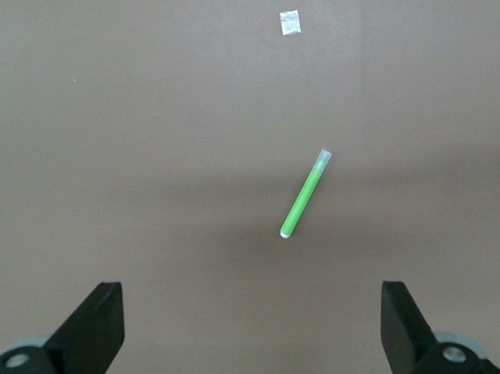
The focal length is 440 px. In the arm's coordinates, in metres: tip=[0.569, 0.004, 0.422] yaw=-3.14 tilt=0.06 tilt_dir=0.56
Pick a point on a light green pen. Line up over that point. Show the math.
Light green pen: at (301, 202)
Where the gripper would land: (288, 134)
Offset right in the image ≈ 0.017 m
Offset up in the image ≈ -0.091 m
Image right, in the arm's axes = (cos(yaw), sin(yaw)) = (cos(-3.14), sin(-3.14)) = (-1.000, -0.002)
Image up, in the arm's axes = (-sin(yaw), cos(yaw)) = (0.002, -1.000)
Move = offset right × image right + offset up × image up = 0.017 × (-1.000, -0.002) + (-0.091) × (0.002, -1.000) = (-0.017, 0.091) m
New position = tip + move = (0.569, 0.004) + (-0.017, 0.091) = (0.552, 0.095) m
Length of the move = √((-0.017)² + 0.091²) = 0.093 m
Already lined up (within 0.02 m)? 0.093 ≥ 0.02, so no
